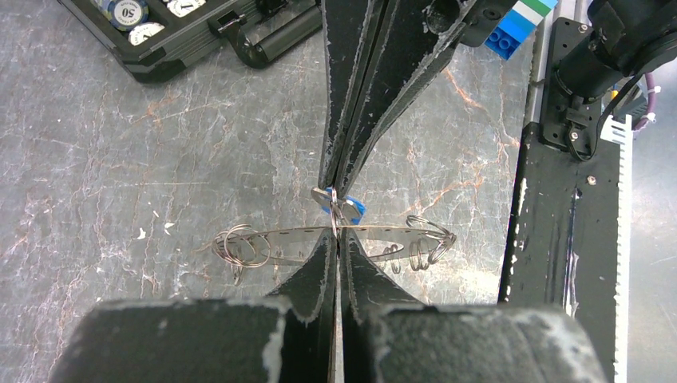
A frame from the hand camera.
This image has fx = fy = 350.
What's the front-to-back distance from the point at (x=49, y=312) to the point at (x=160, y=96), relative to the camera? -> 3.0 inches
the depth at the point at (x=17, y=127)? -> 13.6 inches
What's the distance from my viewpoint to the point at (x=296, y=124)? -> 14.9 inches
Estimate depth: the point at (x=287, y=129). -> 14.8 inches
The point at (x=288, y=143) is how far from the camera? -> 14.6 inches
From this vantage point, how far off is the point at (x=100, y=120)? -> 14.0 inches
Roughly how far is the point at (x=17, y=127) from the point at (x=288, y=143) in the actual scene? -> 10.7 inches
How far from the point at (x=160, y=96) is the point at (x=100, y=120)? -> 2.5 inches
